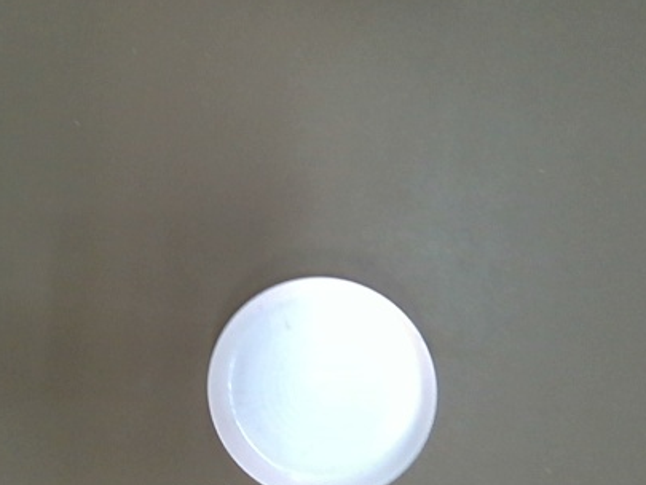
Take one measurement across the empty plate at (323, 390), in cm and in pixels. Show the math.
Real size: about 18.9 cm
Edge pixels: (209, 362), (435, 411)
Apparent size = sqrt((435 - 209)^2 + (411 - 362)^2) = 231 px
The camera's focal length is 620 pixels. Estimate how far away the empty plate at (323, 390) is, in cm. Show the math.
Distance = focal length * real size / apparent size = 620 * 18.9 / 231 = 50.7 cm
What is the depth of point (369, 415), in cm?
51.2
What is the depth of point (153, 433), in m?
0.55
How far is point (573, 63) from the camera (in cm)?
47.9
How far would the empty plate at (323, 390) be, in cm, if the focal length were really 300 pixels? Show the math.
Distance = focal length * real size / apparent size = 300 * 18.9 / 231 = 24.5 cm
